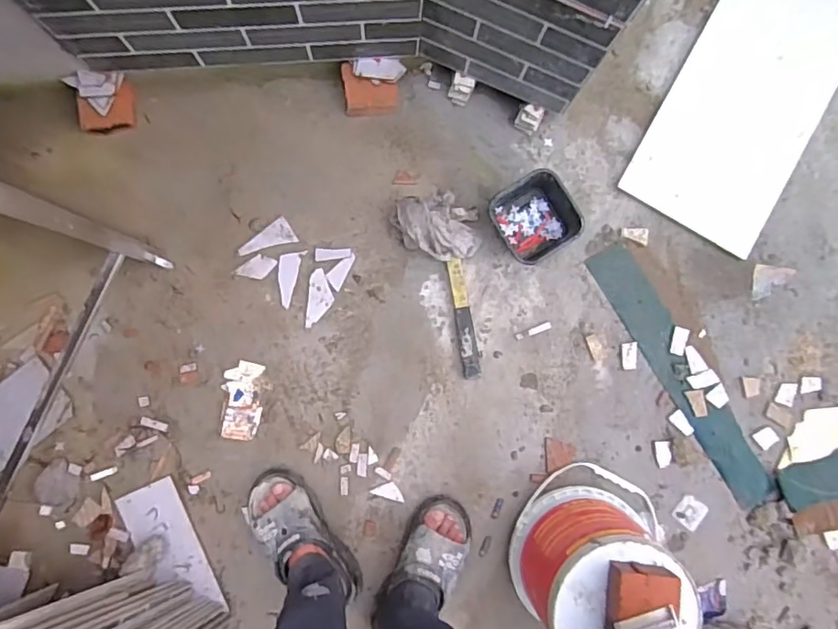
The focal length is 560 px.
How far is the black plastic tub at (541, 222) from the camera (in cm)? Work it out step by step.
Edges: (500, 238), (569, 194)
Actual size parallel to the image plane ≈ 17.0 cm
Apparent size = √((569 - 500)² + (238 - 194)²) = 82 px
Distance = focal length × actual size / apparent size = 560 × 17.0 / 82 = 116.1 cm
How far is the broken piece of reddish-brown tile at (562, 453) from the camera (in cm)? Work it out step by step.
Edges: (548, 437), (548, 474)
Actual size parallel to the image plane ≈ 7.8 cm
Apparent size = 474 - 437 = 37 px
Distance = focal length × actual size / apparent size = 560 × 7.8 / 37 = 118.1 cm
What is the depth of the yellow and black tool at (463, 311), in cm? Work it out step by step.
Edges: (450, 259), (474, 377)
Actual size parallel to the image plane ≈ 25.6 cm
Apparent size = √((474 - 450)² + (377 - 259)²) = 120 px
Distance = focal length × actual size / apparent size = 560 × 25.6 / 120 = 119.5 cm
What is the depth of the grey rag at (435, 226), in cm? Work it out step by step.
Edges: (391, 217), (477, 217)
Actual size parallel to the image plane ≈ 18.0 cm
Apparent size = 477 - 391 = 86 px
Distance = focal length × actual size / apparent size = 560 × 18.0 / 86 = 117.2 cm
